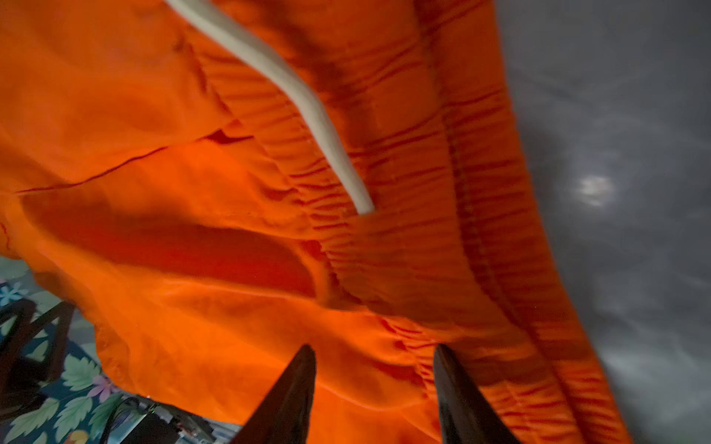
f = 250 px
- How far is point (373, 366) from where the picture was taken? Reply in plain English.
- The depth is 11.1 centimetres.
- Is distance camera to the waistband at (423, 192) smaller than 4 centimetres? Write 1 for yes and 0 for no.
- 0
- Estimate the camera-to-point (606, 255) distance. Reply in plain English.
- It's 6.5 centimetres away.
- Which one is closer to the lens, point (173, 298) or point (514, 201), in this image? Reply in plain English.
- Point (514, 201) is the nearer one.
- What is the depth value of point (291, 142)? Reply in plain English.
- 7.2 centimetres.
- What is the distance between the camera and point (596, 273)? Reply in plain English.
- About 6.8 centimetres from the camera.
